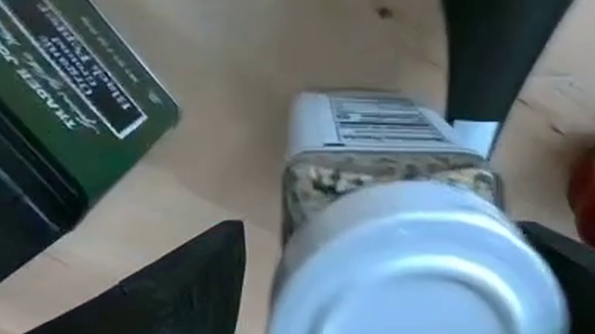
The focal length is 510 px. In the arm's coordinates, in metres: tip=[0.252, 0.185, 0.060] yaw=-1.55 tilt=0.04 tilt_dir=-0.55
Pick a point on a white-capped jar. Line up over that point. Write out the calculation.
White-capped jar: at (409, 278)
Where the gripper would land: (381, 241)
Gap right in the picture ≈ -0.002 m
Gap up in the picture ≈ 0.016 m, after correcting for the viewing angle (in raw pixels, the point is below the landing spot)
Picture right, in the arm's axes = (cos(yaw), sin(yaw)) = (cos(-1.55), sin(-1.55)) = (0.021, -1.000)
Picture up, in the arm's axes = (-sin(yaw), cos(yaw)) = (1.000, 0.021)
Move = gap right × picture right + gap up × picture up = -0.002 × (0.021, -1.000) + 0.016 × (1.000, 0.021) = (0.016, 0.002) m
Goal = tip + move = (0.252, 0.185) + (0.016, 0.002) = (0.268, 0.187) m
Length of the move = √(0.016² + 0.002²) = 0.016 m
Lined up to begin with (within 0.02 m)? 0.016 < 0.02, so yes
